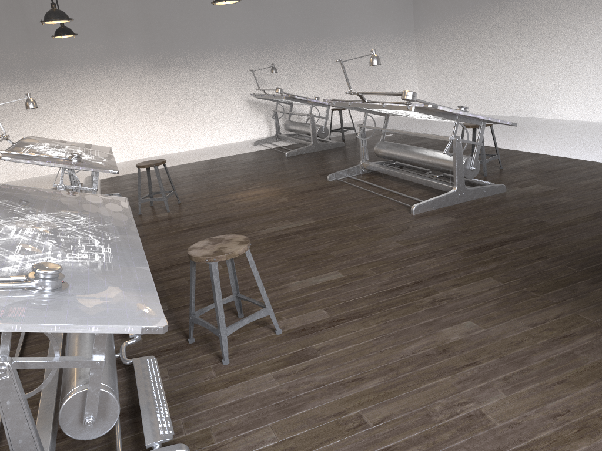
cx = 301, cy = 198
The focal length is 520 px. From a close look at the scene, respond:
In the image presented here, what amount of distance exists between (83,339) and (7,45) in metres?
8.07

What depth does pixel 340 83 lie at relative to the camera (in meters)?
10.8

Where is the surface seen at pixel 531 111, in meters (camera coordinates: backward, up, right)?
(-8.61, 1.43, 3.81)

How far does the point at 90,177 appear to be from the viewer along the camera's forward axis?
605 centimetres

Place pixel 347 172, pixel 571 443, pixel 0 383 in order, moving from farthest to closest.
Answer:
1. pixel 347 172
2. pixel 571 443
3. pixel 0 383

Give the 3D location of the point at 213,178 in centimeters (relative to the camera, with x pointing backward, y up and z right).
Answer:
(-691, 26, -117)

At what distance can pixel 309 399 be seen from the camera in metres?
2.15

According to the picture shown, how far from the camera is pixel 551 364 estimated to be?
2178 millimetres

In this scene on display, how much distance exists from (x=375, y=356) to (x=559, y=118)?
7074 mm

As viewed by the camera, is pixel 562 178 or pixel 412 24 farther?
pixel 412 24

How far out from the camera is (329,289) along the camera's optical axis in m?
3.15

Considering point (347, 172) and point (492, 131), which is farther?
point (347, 172)

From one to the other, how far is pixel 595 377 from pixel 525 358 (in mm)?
268

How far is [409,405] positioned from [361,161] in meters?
4.19

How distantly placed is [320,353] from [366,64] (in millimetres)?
9225

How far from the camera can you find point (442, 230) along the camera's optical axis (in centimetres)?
391

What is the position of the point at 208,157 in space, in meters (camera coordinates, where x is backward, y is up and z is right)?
(-8.80, 0.70, -1.57)

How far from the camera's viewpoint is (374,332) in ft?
8.56

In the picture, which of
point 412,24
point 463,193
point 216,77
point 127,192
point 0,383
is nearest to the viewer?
point 0,383

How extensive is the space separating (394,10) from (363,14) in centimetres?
75

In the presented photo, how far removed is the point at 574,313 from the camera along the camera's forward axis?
8.34 feet

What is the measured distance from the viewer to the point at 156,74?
9.41 meters
